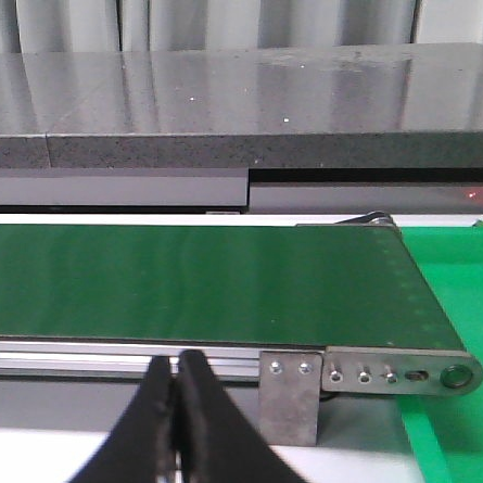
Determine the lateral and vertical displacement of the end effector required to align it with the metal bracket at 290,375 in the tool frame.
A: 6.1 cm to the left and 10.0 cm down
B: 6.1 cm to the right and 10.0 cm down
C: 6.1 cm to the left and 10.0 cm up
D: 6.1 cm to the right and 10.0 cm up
B

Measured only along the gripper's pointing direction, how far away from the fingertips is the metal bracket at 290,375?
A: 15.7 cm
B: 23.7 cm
A

